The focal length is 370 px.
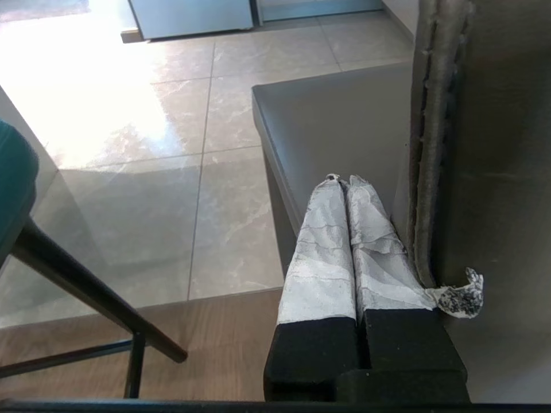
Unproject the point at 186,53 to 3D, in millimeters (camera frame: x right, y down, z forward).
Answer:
(-466, -817, 2034)

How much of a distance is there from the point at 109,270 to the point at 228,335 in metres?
0.407

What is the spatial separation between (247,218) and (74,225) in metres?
0.535

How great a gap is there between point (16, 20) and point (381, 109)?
3.244 m

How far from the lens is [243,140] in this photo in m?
1.406

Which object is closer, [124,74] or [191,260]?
[191,260]

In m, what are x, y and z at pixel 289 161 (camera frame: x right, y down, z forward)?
(0.014, -0.041, 0.335)

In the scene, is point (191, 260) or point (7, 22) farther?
point (7, 22)

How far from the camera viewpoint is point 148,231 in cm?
113.2

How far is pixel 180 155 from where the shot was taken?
1.385 m

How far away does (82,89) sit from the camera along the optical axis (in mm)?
1865

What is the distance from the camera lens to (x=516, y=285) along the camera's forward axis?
0.100m

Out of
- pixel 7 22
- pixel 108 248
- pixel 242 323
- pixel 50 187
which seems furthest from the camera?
pixel 7 22

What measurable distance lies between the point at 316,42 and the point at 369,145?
5.894ft

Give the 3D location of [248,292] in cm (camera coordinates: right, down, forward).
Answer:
(-6.4, 21.3, 93.6)

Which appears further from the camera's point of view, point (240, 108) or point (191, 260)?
point (240, 108)

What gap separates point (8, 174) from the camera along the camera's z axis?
39.2 centimetres

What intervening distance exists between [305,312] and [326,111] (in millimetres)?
339

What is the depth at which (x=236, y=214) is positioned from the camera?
113.6cm

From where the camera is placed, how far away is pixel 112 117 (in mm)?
1643

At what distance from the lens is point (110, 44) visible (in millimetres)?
2240

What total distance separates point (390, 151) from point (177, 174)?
1065 millimetres

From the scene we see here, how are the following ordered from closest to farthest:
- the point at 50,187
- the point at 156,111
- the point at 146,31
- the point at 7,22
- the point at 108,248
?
the point at 108,248, the point at 50,187, the point at 156,111, the point at 146,31, the point at 7,22
